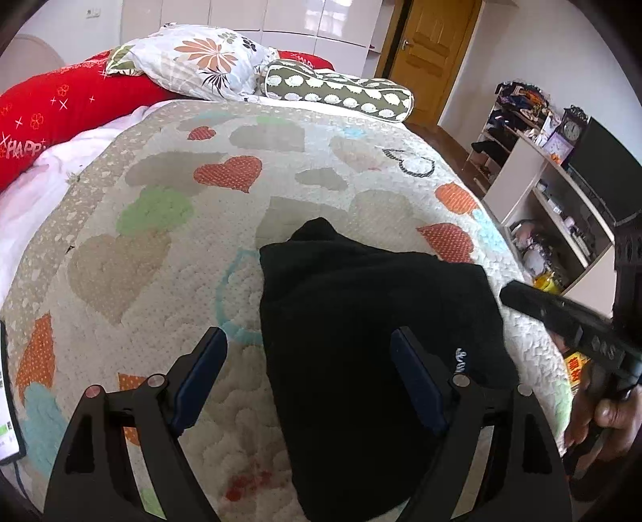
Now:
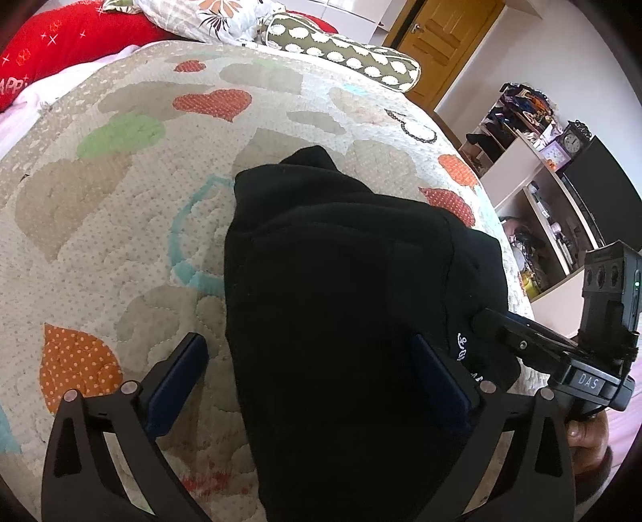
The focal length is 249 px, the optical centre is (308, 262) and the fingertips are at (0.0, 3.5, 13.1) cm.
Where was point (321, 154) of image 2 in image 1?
[325, 226]
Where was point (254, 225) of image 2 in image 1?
[281, 295]
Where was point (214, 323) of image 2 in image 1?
[257, 365]
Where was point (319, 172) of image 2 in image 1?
[323, 247]
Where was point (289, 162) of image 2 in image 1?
[300, 237]
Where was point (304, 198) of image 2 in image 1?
[316, 266]
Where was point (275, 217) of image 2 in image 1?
[296, 287]
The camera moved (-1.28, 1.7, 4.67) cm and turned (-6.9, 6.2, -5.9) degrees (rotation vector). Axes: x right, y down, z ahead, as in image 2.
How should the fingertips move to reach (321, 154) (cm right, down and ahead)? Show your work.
Same point in image 1: (325, 226)
Lens distortion: too large to triangulate
Depth ≈ 15.5 cm
Right of the camera ≈ 0.8 cm
Down from the camera ≈ -7.3 cm
Offset = (right, down, depth) − fingertips = (0.8, -7.3, 15.5) − (0.0, 3.5, 13.1) = (0.8, -10.8, 2.4) cm
Between the fingers? no
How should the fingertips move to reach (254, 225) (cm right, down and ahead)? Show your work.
Same point in image 1: (281, 295)
Lens distortion: small
With the camera's turn undone = (281, 295) rotated by (6.9, -6.2, 5.9) degrees = (252, 261)
Shift in y = 261 − 225 = 36 px
Pixels from centre = 261 − 262 = -1 px
Depth = (focal length × move down − pixels from centre × move ahead) ÷ shift = (249 × 1.7 − (-1) × 4.67) ÷ 36 = (423.3 − (-4.67)) ÷ 36 = 427.97 ÷ 36 = 11.9 cm
Right of the camera = (x − centre x) × depth ÷ focal length = (254 − 308) × 11.9 ÷ 249 = -2.6 cm
Down from the camera = (y − centre y) × depth ÷ focal length = (225 − 262) × 11.9 ÷ 249 = -1.8 cm
Offset = (right, down, depth) − fingertips = (-2.6, -1.8, 11.9) − (0.0, 3.5, 13.1) = (-2.6, -5.3, -1.2) cm
Between the fingers? no
